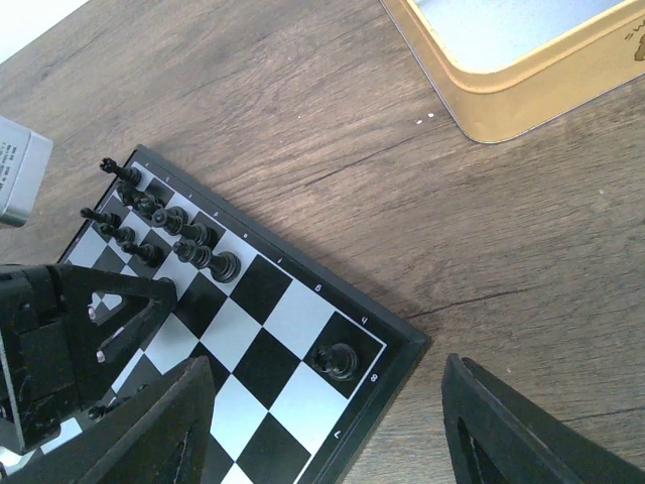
Measured in 3D, the distance from the spot at [17, 44] to the spot at [222, 251] is 575 mm.
The distance of the spot at [495, 39] from the spot at [278, 48] is about 167 mm.
Out of the spot at [495, 39] and the spot at [278, 48], closest to the camera is the spot at [495, 39].
The camera sees the spot at [17, 44] at a depth of 570 mm.
Between the spot at [294, 129] and the spot at [360, 422], the object deeper in the scene is the spot at [294, 129].
Along the camera's viewing axis, the spot at [600, 316] is 173 mm out.
